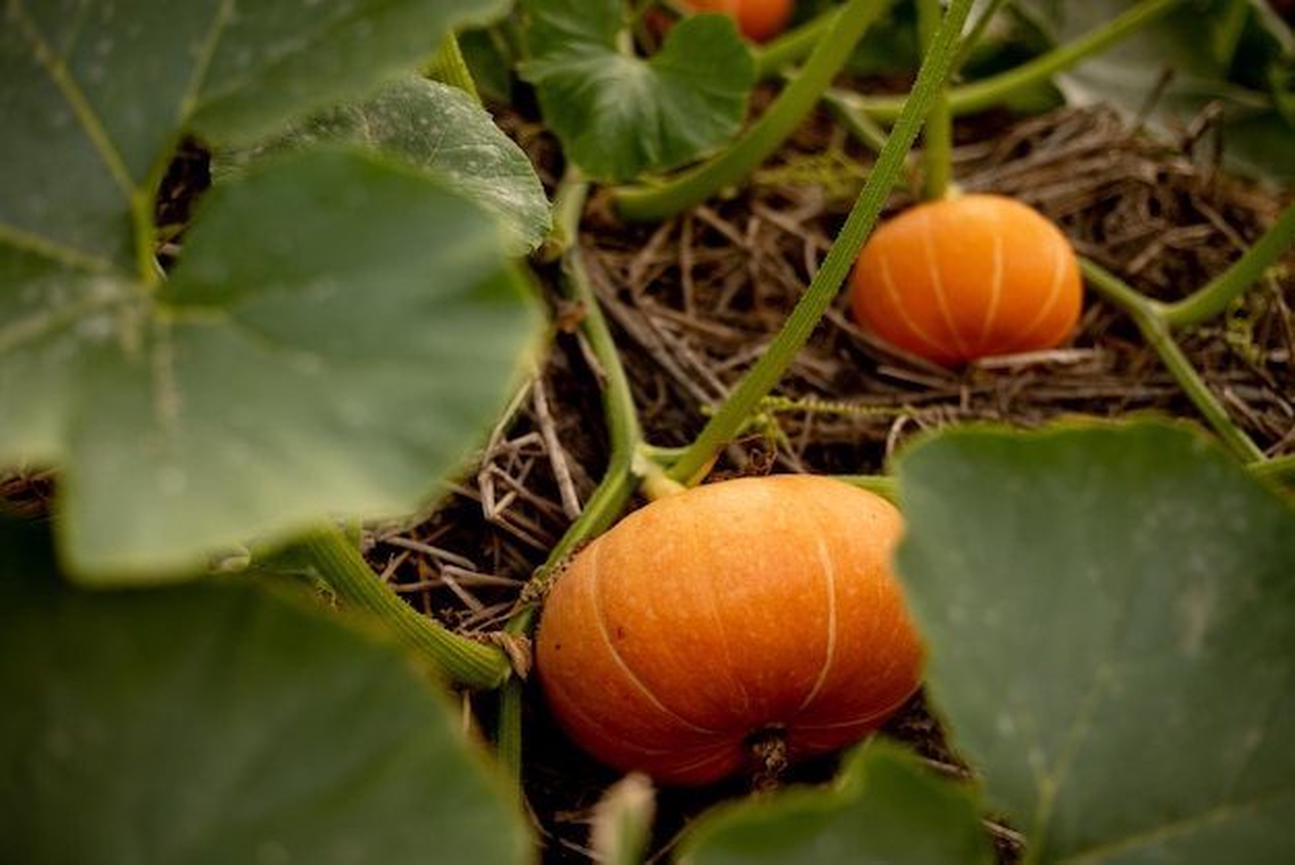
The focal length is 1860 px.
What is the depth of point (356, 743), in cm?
72.7
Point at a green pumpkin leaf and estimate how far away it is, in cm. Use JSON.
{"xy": [429, 145], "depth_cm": 100.4}
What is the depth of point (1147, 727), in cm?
80.3
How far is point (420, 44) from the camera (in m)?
0.792
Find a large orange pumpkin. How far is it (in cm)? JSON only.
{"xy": [731, 630], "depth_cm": 102.2}
